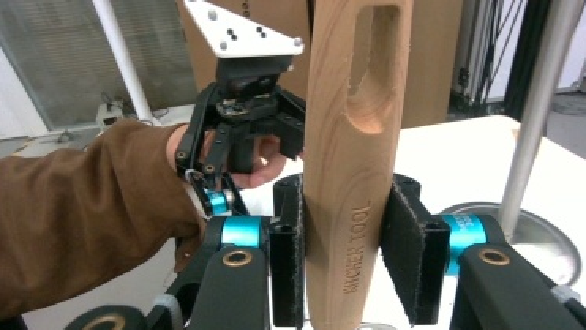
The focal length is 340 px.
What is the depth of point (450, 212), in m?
0.414
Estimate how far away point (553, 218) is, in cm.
39.7
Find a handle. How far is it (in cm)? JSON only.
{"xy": [353, 158], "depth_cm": 8.1}
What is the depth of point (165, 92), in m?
2.601
